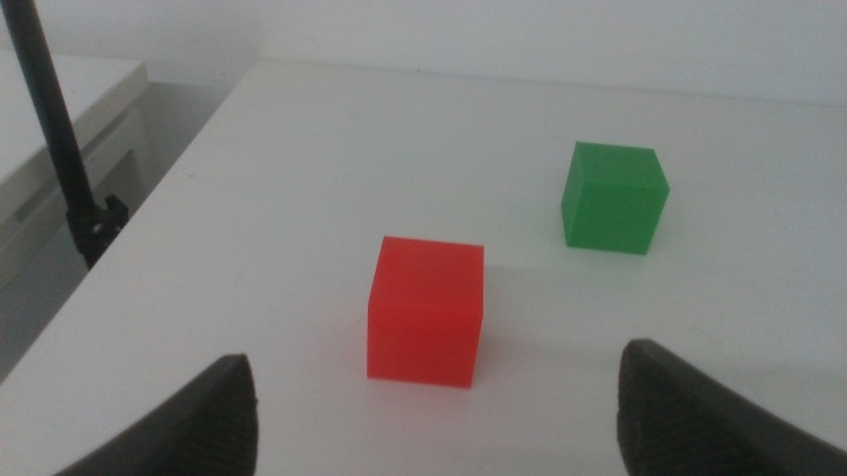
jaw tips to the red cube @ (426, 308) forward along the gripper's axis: 12.8 cm
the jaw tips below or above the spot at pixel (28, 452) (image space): above
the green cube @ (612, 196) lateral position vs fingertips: 10.6 cm to the right
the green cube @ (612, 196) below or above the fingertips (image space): above
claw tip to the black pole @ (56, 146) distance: 39.1 cm
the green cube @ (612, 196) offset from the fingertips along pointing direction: 23.4 cm
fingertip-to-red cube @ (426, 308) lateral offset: 0.3 cm to the left
